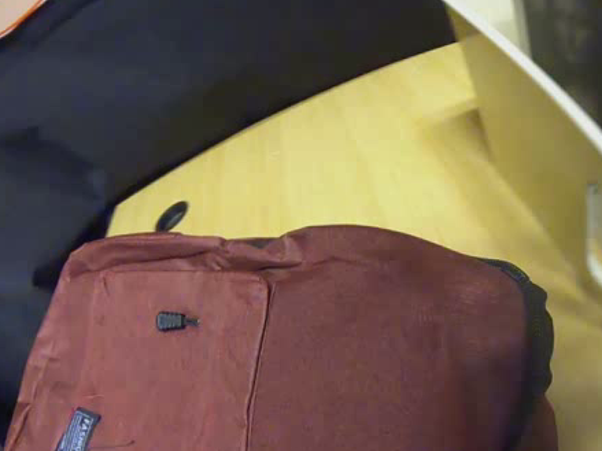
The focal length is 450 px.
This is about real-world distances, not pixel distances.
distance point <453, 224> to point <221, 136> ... 0.41 meters
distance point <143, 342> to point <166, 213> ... 0.31 meters
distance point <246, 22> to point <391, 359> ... 0.48 meters
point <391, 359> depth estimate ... 0.20 meters
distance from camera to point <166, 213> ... 0.59 meters
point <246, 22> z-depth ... 0.50 meters
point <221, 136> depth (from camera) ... 0.64 meters
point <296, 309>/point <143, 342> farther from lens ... point <143, 342>
